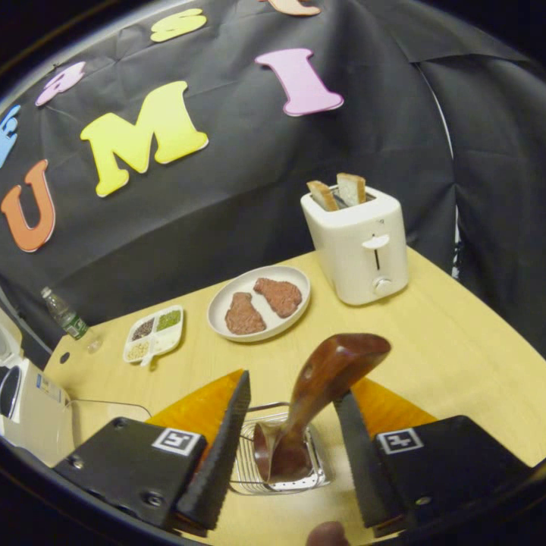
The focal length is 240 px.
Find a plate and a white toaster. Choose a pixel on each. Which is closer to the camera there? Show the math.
Plate: pixel (275, 271), depth: about 51.7 cm
White toaster: pixel (356, 232), depth: about 30.4 cm
Depths: 30.4 < 51.7
Answer: white toaster
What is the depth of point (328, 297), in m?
0.428
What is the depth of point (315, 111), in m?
0.514
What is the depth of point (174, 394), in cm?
31.7
